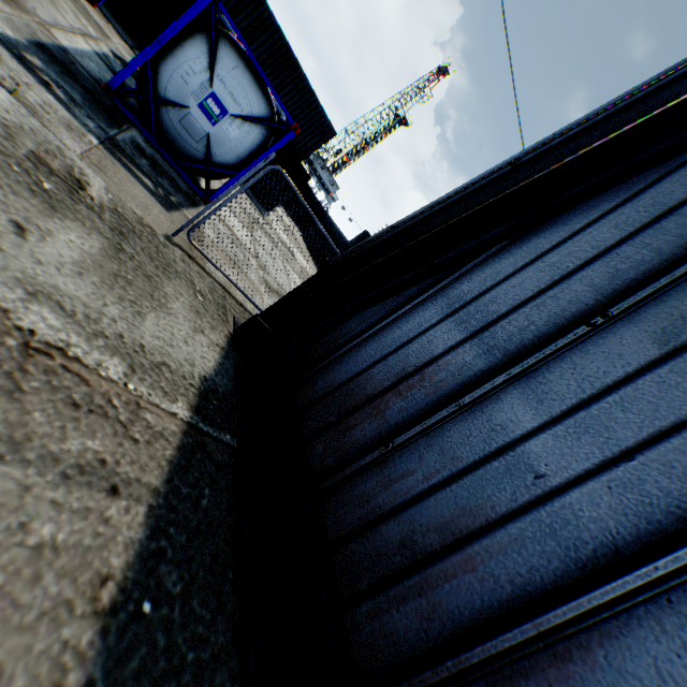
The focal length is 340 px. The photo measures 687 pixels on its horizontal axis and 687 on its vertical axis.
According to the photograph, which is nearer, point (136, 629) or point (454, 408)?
point (136, 629)

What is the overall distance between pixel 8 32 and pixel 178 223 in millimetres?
3240

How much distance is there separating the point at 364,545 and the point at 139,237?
12.3 feet

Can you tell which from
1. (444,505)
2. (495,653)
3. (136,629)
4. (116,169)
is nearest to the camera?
(136,629)

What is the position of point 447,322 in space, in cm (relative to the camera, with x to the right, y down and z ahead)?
(96, -19, 319)

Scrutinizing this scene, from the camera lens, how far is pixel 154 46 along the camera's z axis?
7.05 meters

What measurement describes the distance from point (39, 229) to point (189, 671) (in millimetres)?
3000

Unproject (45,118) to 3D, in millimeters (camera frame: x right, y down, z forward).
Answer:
(-3923, -2961, 4523)

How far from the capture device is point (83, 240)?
2902 millimetres

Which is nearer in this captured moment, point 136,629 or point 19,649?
point 19,649

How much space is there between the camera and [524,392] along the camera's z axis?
2.43 metres

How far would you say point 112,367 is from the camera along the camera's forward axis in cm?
238

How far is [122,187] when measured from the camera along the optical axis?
17.4 ft

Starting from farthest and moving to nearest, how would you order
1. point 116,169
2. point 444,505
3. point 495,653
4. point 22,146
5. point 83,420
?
point 116,169, point 22,146, point 444,505, point 83,420, point 495,653

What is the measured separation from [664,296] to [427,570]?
2391mm

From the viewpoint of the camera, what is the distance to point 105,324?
2562 mm

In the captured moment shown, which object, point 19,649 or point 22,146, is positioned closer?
point 19,649

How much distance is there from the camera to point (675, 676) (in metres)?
1.42

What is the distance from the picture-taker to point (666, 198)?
278cm

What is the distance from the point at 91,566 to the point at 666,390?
10.4ft

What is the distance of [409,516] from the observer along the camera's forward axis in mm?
2332

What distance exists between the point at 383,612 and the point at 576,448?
5.03ft

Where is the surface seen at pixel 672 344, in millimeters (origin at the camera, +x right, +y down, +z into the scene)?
(2048, 3, 2139)
